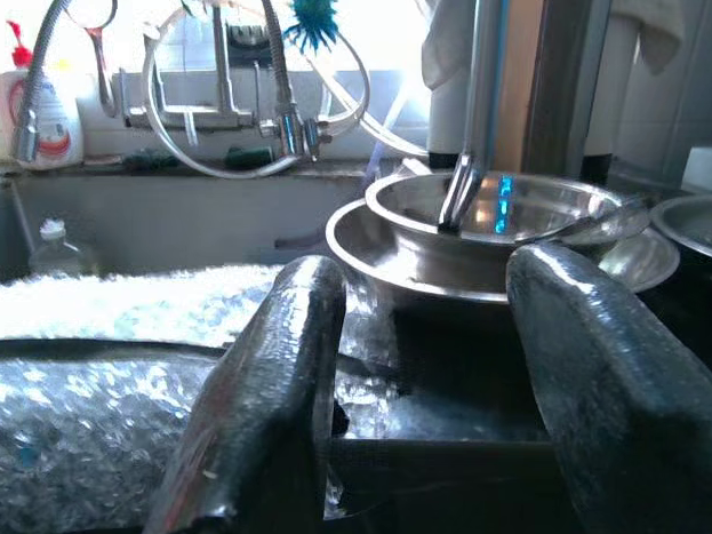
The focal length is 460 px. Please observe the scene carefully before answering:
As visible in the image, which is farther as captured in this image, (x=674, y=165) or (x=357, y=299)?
(x=674, y=165)

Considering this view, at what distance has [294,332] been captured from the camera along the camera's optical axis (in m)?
0.067

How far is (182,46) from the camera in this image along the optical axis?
0.626 meters

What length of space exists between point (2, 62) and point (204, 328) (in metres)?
0.735

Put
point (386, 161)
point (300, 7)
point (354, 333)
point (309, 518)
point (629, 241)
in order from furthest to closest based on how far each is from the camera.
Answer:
point (386, 161), point (300, 7), point (629, 241), point (354, 333), point (309, 518)

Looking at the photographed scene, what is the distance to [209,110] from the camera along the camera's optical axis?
0.614 m

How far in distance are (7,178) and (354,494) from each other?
0.725m

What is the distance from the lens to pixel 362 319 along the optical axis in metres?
0.202

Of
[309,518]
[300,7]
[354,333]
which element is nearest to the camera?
[309,518]

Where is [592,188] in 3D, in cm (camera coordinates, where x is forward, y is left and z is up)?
(27.5, -14.2, 4.8)

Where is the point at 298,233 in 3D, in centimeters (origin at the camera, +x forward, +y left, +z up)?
(65.9, 8.3, 4.8)

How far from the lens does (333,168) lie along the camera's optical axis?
24.89 inches

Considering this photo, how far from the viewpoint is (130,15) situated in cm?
62.9

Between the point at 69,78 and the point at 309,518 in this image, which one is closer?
the point at 309,518

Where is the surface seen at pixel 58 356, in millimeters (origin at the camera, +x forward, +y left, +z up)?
(167, 109, -33)

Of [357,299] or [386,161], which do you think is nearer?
[357,299]

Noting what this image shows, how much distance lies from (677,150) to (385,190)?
23.64 inches

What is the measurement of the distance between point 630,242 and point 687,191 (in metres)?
0.334

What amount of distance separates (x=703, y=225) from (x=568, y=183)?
0.104 m

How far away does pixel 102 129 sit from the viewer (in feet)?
2.215

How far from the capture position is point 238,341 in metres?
0.068

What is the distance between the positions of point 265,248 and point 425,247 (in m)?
0.477

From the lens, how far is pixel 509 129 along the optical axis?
0.410 metres
